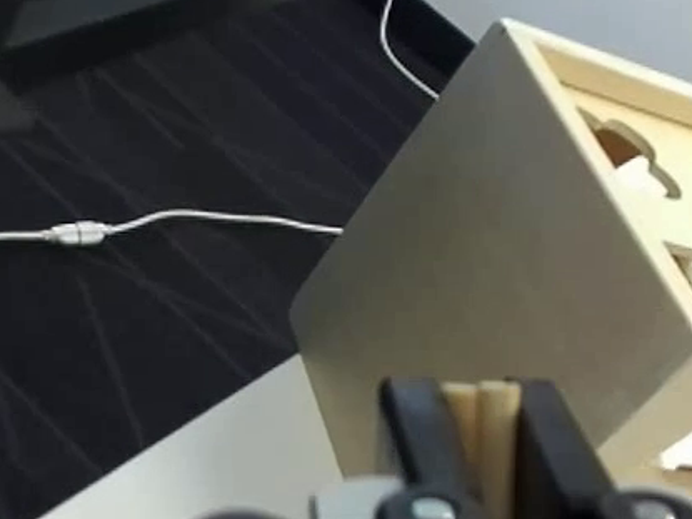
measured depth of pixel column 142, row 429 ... 59.6 in
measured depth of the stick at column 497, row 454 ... 6.4 in
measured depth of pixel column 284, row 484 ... 15.9 in
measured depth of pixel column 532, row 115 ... 15.1 in
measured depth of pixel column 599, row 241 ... 13.7 in
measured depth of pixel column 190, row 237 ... 73.2 in
